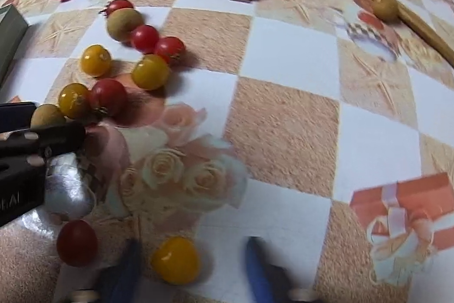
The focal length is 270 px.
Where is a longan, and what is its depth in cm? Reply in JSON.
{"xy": [386, 8], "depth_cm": 14.8}
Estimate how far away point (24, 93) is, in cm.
17.5
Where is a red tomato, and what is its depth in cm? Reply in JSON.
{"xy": [77, 243], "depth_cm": 11.9}
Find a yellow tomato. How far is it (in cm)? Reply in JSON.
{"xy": [175, 260], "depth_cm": 11.2}
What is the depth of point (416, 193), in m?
0.12
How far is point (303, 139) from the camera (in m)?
0.14
